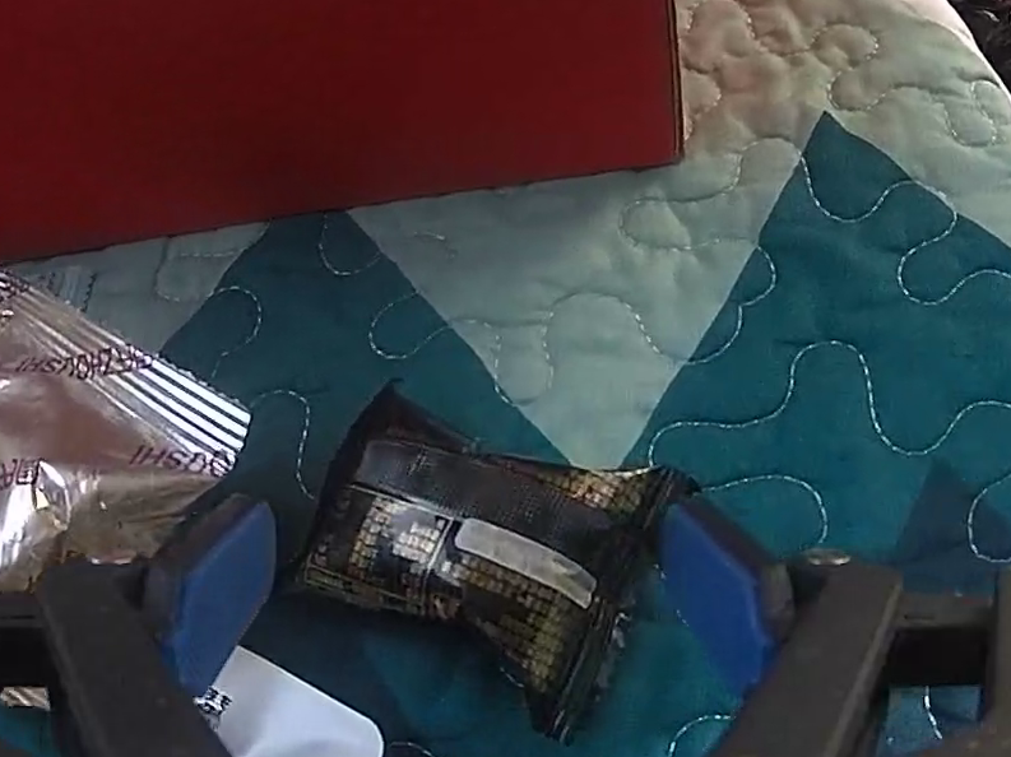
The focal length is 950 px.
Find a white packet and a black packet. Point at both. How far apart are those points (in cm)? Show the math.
White packet: at (288, 723), depth ≈ 16.7 cm
Black packet: at (480, 544), depth ≈ 16.6 cm
Difference across the image ≈ 5.2 cm
Depth difference = 16.7 − 16.6 = 0.1 cm
Distance = √(difference across the image² + depth difference²) = √(5.2² + 0.1²) = 5.2 cm
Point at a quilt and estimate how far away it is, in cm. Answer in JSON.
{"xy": [850, 238], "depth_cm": 22.3}
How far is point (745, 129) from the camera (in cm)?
25.0
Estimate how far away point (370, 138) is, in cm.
23.6
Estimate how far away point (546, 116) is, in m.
0.231
